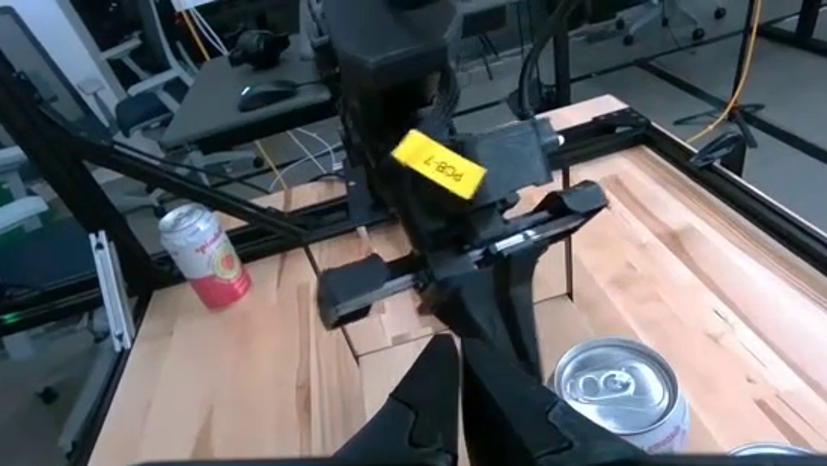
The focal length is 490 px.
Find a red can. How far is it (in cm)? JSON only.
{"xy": [205, 252], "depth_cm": 56.1}
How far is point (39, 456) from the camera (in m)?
1.61
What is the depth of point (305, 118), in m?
1.01
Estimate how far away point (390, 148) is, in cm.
26.2
